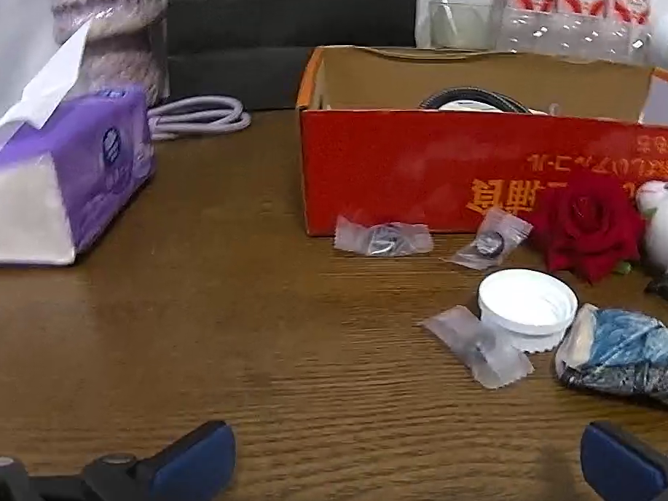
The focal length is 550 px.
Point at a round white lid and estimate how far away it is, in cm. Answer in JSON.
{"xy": [527, 301], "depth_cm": 22.1}
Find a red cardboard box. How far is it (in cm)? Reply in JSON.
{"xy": [381, 159], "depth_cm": 26.7}
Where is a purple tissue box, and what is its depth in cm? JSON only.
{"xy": [37, 199], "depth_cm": 23.4}
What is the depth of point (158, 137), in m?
0.44
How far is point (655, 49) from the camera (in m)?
0.58
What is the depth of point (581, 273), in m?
0.26
